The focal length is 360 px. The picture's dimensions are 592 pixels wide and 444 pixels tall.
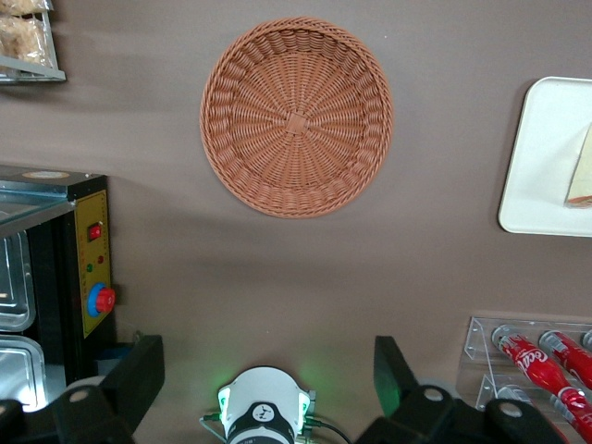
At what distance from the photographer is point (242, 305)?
68.9cm

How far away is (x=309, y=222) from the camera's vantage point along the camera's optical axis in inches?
25.38

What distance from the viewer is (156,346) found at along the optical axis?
5.58 inches

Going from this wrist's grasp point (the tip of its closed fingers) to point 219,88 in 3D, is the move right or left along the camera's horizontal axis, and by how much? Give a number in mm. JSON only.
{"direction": "left", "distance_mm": 107}

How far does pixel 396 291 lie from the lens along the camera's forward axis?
68.7 centimetres

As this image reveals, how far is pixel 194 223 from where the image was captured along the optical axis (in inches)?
25.24

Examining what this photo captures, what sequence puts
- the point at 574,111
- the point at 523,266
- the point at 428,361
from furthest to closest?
1. the point at 428,361
2. the point at 523,266
3. the point at 574,111

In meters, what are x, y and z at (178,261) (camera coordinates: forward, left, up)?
(0.661, 0.221, -0.064)

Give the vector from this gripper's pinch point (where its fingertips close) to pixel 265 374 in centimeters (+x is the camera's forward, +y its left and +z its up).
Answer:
(53.0, 5.1, -23.3)

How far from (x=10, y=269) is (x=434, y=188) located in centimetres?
69.6

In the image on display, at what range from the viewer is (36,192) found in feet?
1.624

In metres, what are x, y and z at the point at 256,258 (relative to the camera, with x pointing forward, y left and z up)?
(0.662, 0.077, -0.058)

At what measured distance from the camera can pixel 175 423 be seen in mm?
765

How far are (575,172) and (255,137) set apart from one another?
56.0 centimetres

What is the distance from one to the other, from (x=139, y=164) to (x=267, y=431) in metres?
0.493

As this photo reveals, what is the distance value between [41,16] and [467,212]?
75.0cm

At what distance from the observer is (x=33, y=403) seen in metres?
0.586

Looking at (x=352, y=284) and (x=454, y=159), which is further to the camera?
(x=352, y=284)

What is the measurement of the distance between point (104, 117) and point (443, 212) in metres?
0.604

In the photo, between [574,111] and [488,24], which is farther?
[574,111]

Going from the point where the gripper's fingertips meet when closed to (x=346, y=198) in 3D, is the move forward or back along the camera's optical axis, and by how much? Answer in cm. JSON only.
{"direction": "forward", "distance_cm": 41.6}

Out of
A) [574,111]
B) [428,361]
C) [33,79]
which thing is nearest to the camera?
[33,79]

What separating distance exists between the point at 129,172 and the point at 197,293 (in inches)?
9.84

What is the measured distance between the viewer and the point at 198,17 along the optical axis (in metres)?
0.549

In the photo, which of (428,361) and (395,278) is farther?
(428,361)

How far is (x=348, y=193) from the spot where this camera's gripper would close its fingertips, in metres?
0.439

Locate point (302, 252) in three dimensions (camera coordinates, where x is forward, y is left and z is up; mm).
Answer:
(661, -8, -48)
